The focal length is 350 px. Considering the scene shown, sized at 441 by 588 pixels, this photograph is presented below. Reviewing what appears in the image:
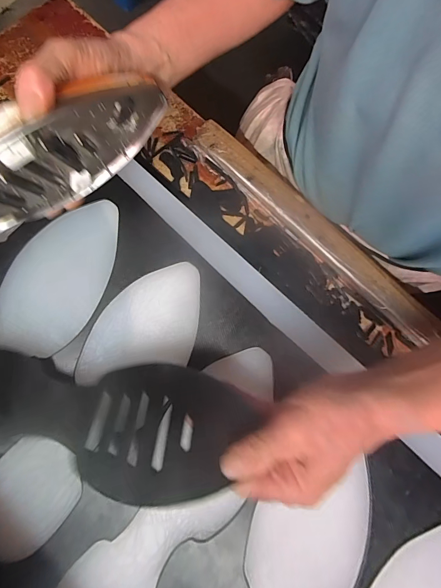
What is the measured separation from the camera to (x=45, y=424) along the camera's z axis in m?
0.320

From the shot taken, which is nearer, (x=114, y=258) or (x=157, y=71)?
(x=157, y=71)

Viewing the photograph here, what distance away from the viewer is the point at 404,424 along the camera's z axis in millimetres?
306

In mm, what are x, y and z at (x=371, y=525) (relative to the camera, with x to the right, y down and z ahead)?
(127, 189, 388)

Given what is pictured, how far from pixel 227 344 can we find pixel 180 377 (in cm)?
6.3

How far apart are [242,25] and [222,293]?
0.890 ft

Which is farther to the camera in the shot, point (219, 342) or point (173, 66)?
point (219, 342)

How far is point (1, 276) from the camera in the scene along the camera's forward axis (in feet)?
1.121

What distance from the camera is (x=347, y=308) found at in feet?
1.394

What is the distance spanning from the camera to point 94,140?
0.248 m

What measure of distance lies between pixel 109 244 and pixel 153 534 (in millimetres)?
262

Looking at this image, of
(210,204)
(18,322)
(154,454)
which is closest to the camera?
(154,454)

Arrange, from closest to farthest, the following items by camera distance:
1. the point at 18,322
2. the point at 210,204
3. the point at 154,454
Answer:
the point at 154,454 < the point at 18,322 < the point at 210,204

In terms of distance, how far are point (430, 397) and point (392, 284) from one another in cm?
13.7

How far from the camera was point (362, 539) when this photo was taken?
389 mm

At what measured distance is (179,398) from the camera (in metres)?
0.326

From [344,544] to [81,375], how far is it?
276 mm

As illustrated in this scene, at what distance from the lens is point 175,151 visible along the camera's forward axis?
39.6 cm

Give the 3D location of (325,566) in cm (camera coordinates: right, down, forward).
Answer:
(8.4, 22.2, 38.8)

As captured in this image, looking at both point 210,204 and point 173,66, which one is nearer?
point 173,66

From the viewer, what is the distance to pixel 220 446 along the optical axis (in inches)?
12.20

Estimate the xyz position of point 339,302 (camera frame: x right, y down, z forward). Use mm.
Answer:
(128, -2, 423)

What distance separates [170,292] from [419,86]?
267mm
